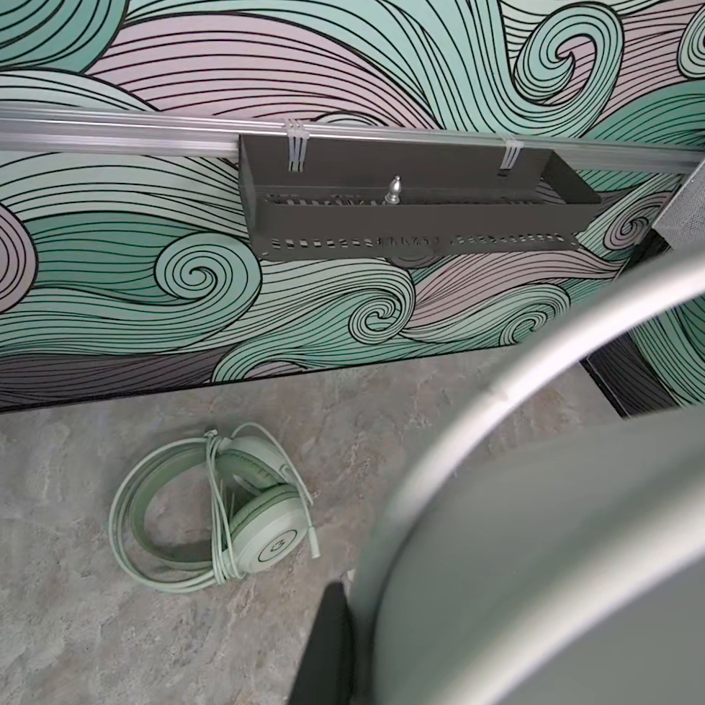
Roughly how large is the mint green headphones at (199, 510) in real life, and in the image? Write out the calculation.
True span ≈ 24.5 cm
Edges: (109, 536), (303, 482)
Span in pixels = √((303 - 109)² + (536 - 482)²) = 201 px
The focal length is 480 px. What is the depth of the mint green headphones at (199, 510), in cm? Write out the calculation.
Depth = focal length · true span / span in pixels = 480 · 24.5 / 201 = 58.5 cm
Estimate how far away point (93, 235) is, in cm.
57.6
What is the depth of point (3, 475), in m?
0.617
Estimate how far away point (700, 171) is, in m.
0.704
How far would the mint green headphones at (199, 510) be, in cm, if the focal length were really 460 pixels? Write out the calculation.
Depth = focal length · true span / span in pixels = 460 · 24.5 / 201 = 56.1 cm
